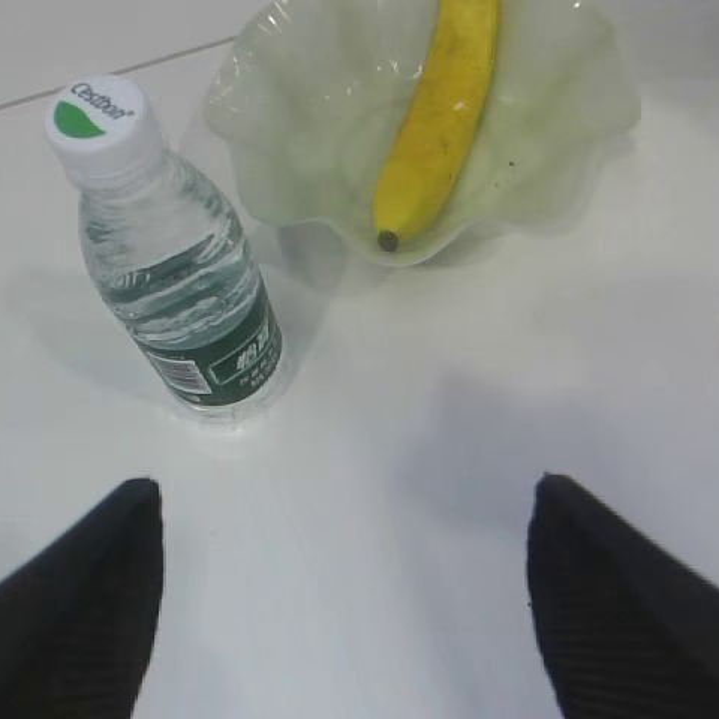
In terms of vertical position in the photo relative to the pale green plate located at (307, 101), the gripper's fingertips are further down.
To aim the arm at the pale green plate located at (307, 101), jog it 1.8 centimeters left and 4.5 centimeters up.
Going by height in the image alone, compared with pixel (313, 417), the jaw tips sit lower.
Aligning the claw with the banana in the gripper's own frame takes 5.0 centimeters right and 2.9 centimeters up.
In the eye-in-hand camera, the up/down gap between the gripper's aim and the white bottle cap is 5.1 centimeters up.
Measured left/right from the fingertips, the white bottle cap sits 6.7 centimeters left.
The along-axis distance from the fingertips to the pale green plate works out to 35.6 centimeters.
